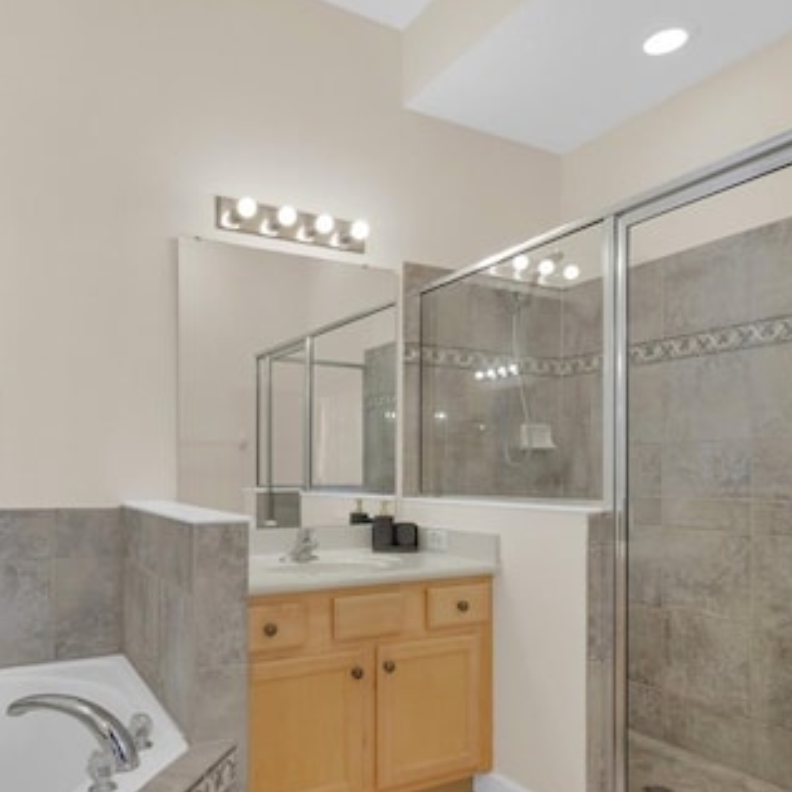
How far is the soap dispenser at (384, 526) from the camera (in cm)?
267.8
